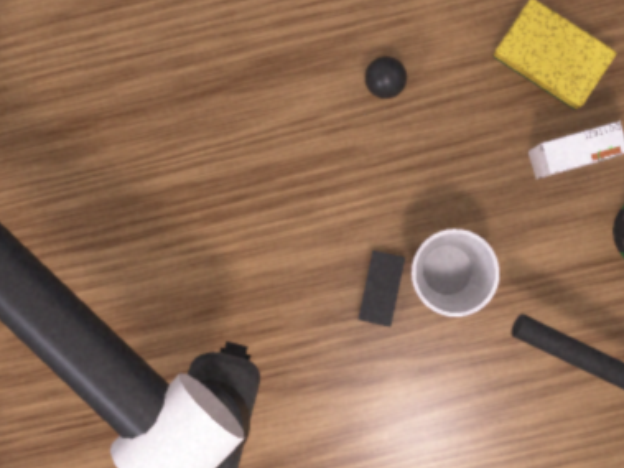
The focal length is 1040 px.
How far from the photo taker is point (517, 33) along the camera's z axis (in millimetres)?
1015

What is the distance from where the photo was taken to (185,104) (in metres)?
1.06

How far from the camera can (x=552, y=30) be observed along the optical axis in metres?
1.01

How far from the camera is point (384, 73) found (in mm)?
1009

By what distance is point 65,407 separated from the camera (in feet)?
3.50

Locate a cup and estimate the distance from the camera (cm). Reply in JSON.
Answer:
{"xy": [455, 272], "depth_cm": 104.2}

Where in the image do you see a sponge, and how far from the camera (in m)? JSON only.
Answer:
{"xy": [554, 55], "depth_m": 1.012}

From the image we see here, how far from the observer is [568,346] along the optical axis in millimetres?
904
